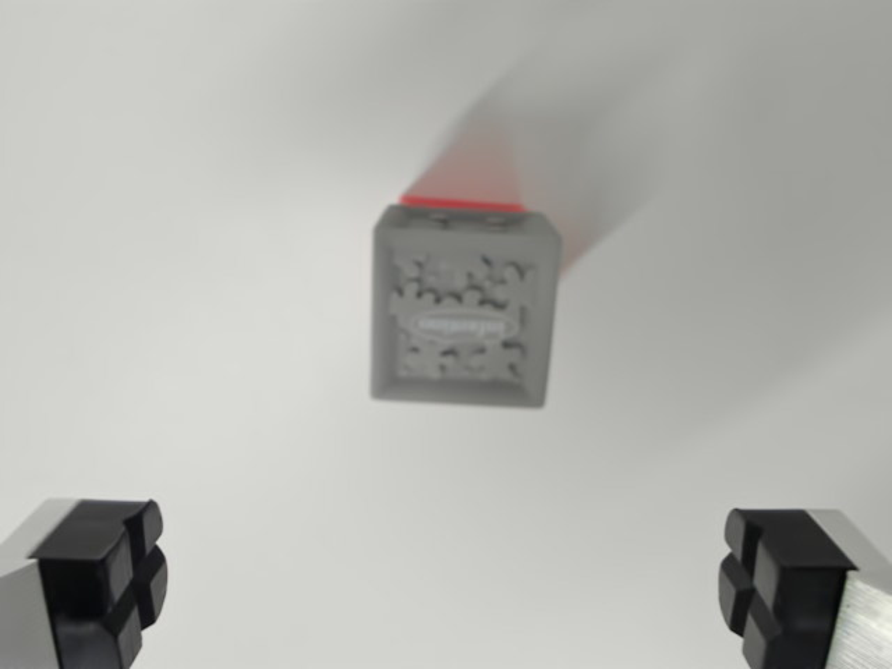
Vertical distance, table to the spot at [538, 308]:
105 mm
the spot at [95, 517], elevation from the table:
221 mm
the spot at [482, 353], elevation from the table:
105 mm
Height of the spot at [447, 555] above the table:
0 mm
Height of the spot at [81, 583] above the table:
232 mm
